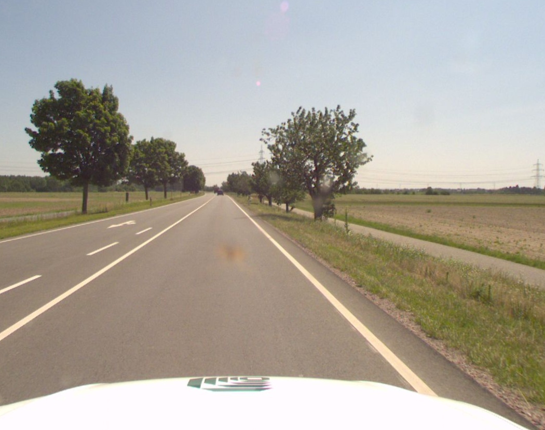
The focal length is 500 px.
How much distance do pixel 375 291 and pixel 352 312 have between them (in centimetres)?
140

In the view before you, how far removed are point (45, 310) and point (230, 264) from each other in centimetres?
448

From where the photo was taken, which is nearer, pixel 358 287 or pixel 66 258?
pixel 358 287

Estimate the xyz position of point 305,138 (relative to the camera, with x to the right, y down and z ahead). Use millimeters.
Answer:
(2011, -4971, 33008)

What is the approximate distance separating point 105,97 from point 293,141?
615 inches

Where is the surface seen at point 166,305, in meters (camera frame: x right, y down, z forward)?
(-1.43, 1.19, 6.67)

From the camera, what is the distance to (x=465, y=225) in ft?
130

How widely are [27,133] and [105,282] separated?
1176 inches

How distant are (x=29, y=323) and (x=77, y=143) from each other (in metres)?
29.3

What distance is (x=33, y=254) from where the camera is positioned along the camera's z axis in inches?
474

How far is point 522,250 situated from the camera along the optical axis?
24.8m

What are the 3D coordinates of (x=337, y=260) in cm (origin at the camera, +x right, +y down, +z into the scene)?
(130, 92, 1072)

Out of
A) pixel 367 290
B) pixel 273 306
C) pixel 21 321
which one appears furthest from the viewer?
pixel 367 290

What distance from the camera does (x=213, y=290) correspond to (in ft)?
25.4

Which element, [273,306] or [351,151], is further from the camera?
[351,151]

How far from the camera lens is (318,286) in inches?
315

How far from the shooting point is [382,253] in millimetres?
13338

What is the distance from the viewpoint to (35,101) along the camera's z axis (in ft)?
109

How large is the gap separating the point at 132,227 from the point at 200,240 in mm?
6825

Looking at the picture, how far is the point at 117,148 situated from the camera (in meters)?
36.6

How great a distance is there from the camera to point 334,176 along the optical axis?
31125mm

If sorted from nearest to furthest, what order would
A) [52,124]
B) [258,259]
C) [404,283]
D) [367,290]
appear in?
[367,290]
[404,283]
[258,259]
[52,124]

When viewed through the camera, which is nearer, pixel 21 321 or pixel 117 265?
pixel 21 321
